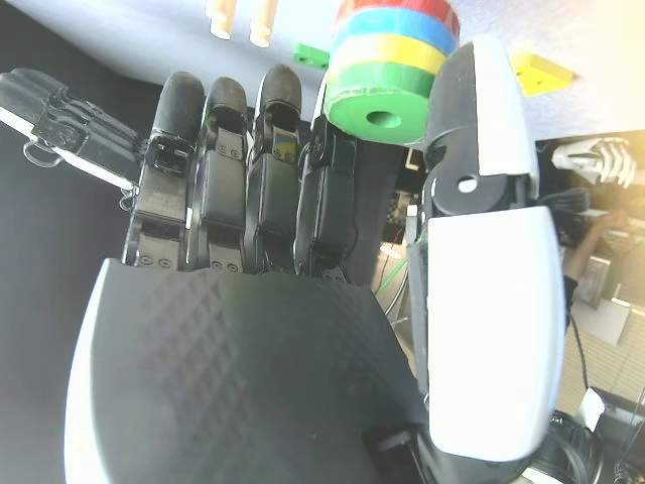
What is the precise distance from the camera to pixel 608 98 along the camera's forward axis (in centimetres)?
23.6

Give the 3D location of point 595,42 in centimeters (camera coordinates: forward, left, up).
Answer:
(17.1, -15.6, 12.5)

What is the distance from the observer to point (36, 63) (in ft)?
1.15

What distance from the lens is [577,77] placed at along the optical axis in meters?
0.21

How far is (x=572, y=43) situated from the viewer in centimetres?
17.7

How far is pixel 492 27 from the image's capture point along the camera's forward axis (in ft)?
0.58

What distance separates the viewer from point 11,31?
0.31 meters

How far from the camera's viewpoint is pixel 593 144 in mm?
806

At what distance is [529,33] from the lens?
0.17 meters

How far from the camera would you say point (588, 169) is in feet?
2.74
